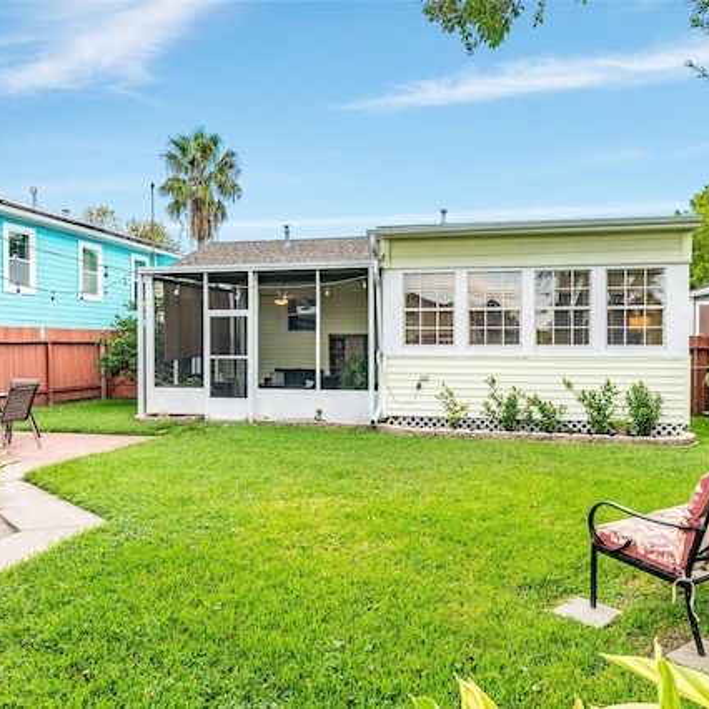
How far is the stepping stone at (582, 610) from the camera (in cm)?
349.0
